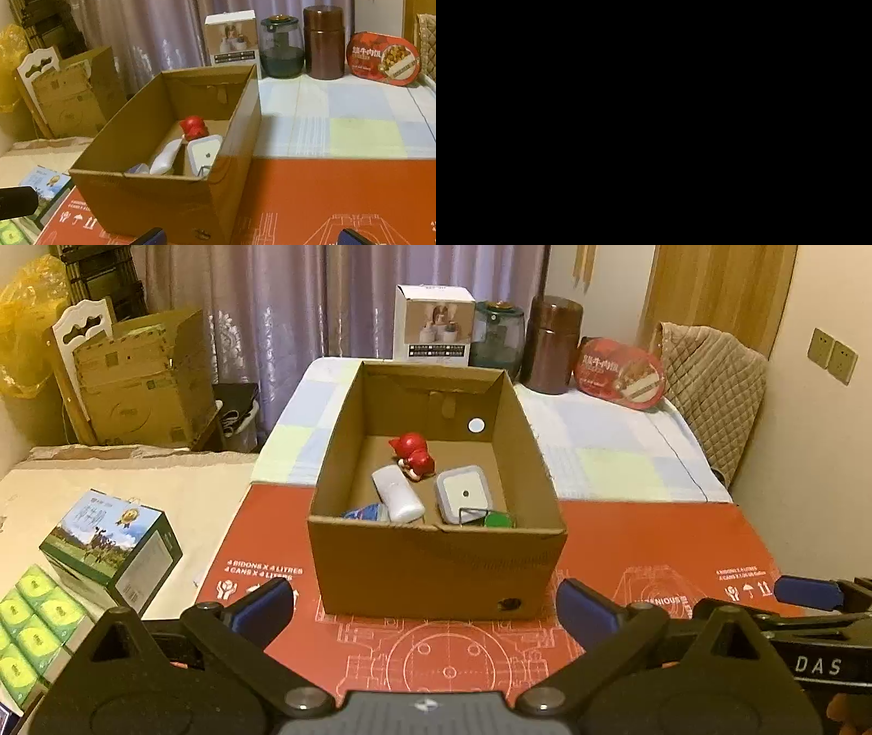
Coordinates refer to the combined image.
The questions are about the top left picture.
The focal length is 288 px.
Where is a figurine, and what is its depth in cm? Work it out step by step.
Location: (193, 126)
Endpoints: (182, 131), (205, 123)
Span in the image = sqrt((205 - 182)**2 + (131 - 123)**2) = 24 px
Real span ~ 4.8 cm
Depth = focal length * real span / span in the image = 288 * 4.8 / 24 = 57.6 cm
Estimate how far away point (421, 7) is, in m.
0.642
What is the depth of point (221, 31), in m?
0.678
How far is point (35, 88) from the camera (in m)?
1.112
